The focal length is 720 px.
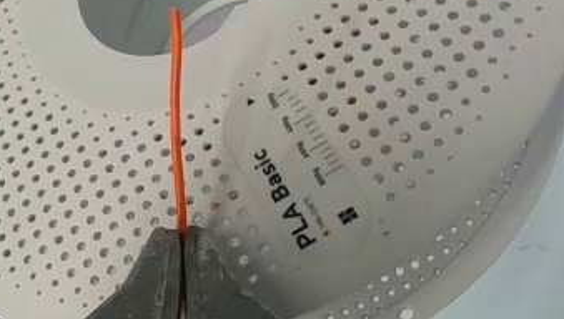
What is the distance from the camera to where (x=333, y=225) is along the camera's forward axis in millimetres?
143

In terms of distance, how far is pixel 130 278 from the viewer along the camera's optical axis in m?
0.111

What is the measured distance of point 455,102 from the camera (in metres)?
0.145

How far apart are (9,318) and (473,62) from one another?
4.44 inches

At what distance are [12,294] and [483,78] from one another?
111 millimetres

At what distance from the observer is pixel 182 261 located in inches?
4.91

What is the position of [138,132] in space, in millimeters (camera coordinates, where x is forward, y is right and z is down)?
(163, -33, -6)

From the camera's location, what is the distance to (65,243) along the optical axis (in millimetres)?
157

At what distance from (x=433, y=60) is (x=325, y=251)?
4.4cm

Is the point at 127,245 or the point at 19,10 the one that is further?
the point at 19,10

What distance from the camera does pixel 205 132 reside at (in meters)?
0.157

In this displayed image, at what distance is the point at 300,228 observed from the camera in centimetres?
14.4

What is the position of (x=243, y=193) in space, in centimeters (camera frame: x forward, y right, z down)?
(14.9, -0.8, 0.7)

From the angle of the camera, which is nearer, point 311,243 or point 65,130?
point 311,243

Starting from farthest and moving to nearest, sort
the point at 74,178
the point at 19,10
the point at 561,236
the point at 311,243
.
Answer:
the point at 561,236, the point at 19,10, the point at 74,178, the point at 311,243

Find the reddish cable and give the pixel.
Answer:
[177, 120]

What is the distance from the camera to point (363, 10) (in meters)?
0.161

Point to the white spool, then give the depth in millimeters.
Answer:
(408, 12), 155 millimeters

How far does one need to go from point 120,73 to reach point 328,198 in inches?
2.45
